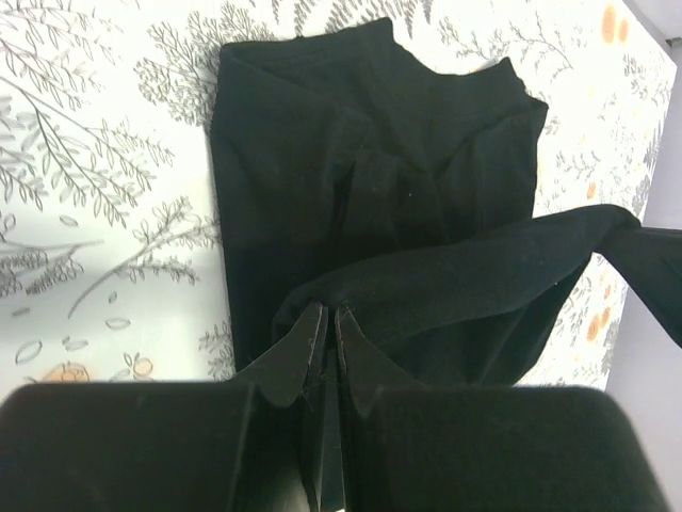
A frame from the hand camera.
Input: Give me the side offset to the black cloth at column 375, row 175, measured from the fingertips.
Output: 24 mm to the right
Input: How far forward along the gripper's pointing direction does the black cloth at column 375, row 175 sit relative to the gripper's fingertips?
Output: About 97 mm
